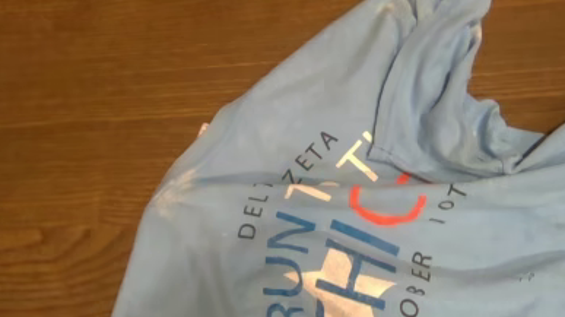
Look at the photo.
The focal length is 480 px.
The depth of the spot at (212, 9) minus the depth of the spot at (162, 218) comes out to 6.2 centimeters.
The distance from the spot at (212, 9) to the spot at (22, 83) is 17.5 centimeters.
Ranking the spot at (222, 222) and the spot at (57, 10) by depth, the farther comes out as the spot at (57, 10).
The spot at (56, 313) is at a depth of 35.8 centimeters.
The depth of the spot at (263, 60) is 40.8 centimeters.
